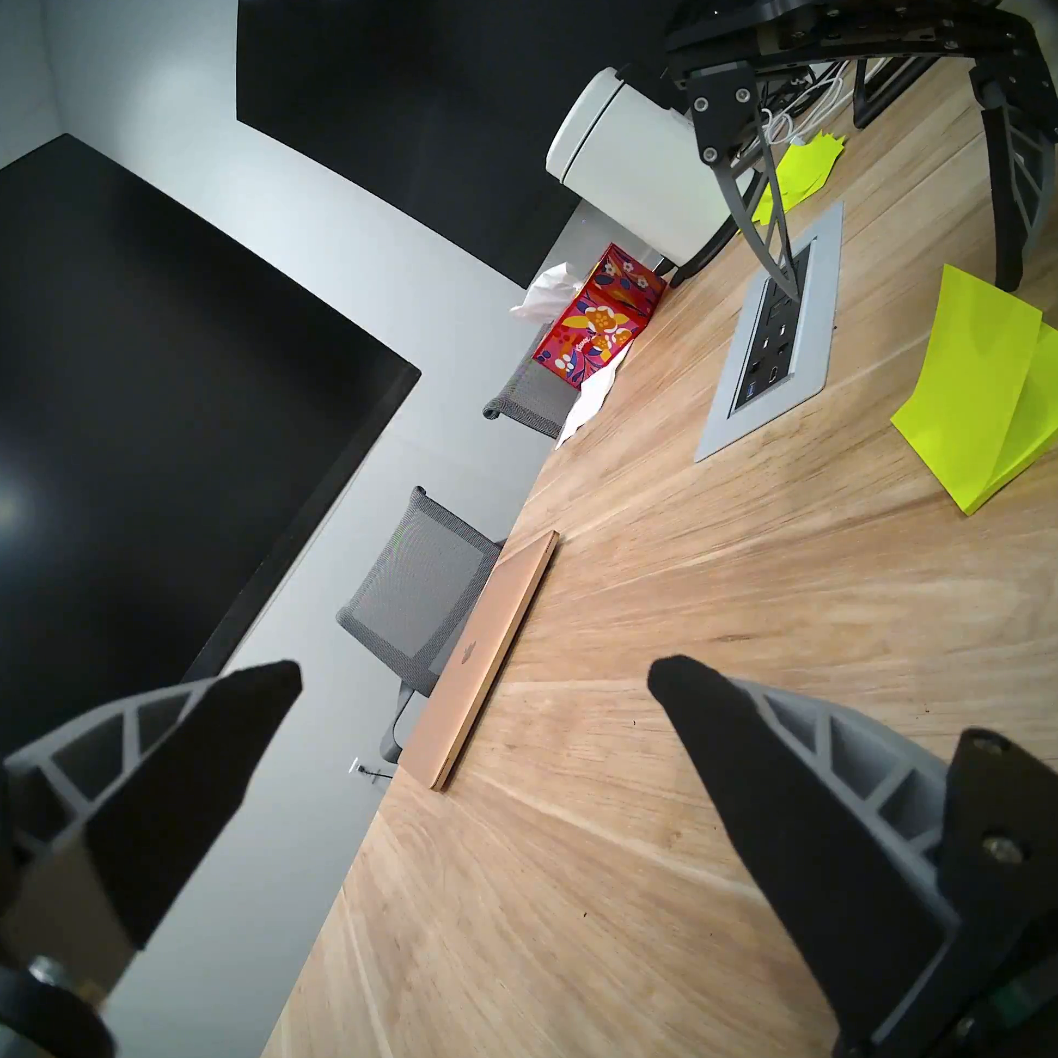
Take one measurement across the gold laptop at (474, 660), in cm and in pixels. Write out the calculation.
True size ≈ 30.5 cm
Edges: (417, 779), (534, 539)
Size in the image = √((534 - 417)² + (779 - 539)²) = 267 px
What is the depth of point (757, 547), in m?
0.278
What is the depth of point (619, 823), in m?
0.254
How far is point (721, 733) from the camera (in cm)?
8.7
